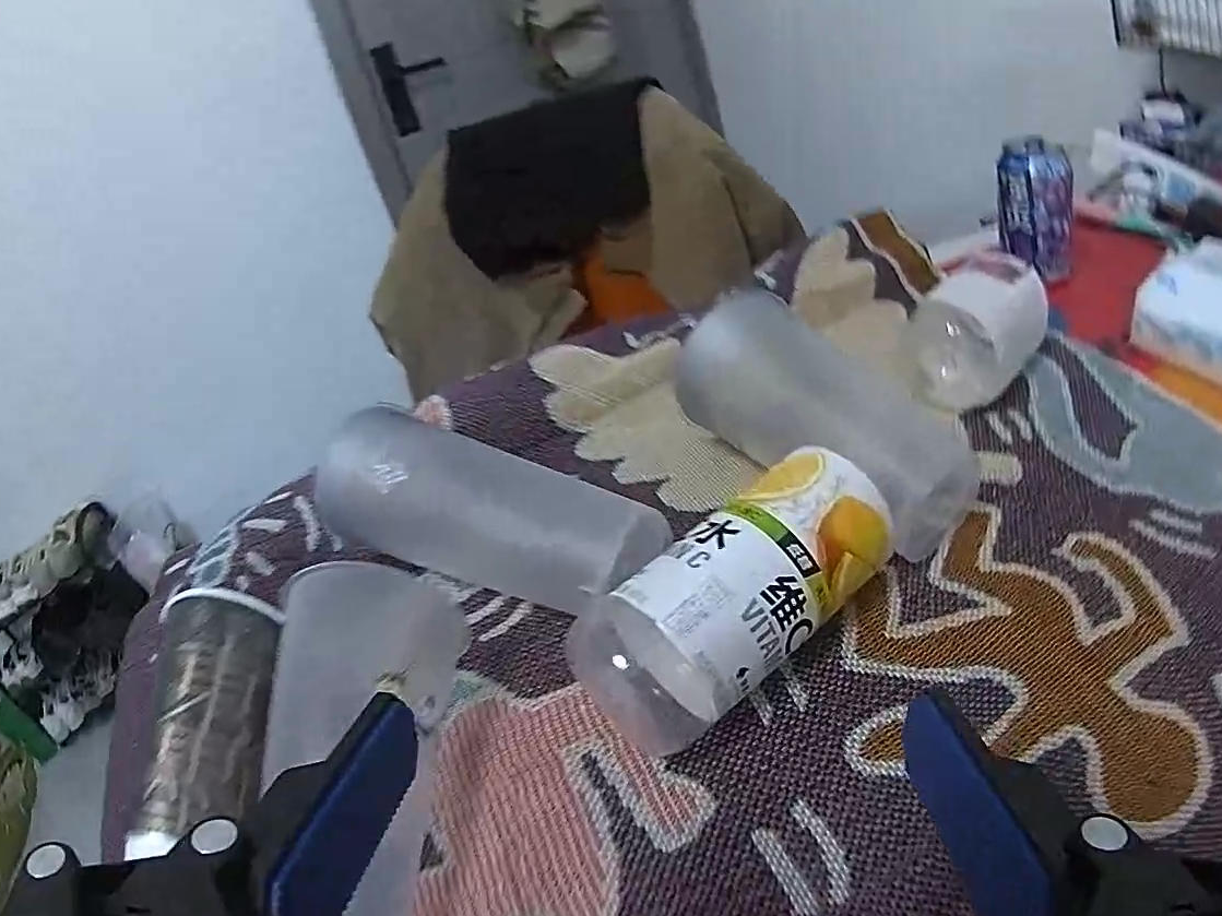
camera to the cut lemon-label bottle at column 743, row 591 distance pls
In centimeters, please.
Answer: 22.9 centimeters
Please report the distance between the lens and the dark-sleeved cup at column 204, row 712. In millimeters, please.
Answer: 229 millimeters
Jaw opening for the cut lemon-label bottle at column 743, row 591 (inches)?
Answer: 2.3 inches
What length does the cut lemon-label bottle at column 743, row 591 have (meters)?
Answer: 0.134 meters
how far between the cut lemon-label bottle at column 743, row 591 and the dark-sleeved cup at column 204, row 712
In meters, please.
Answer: 0.229 meters
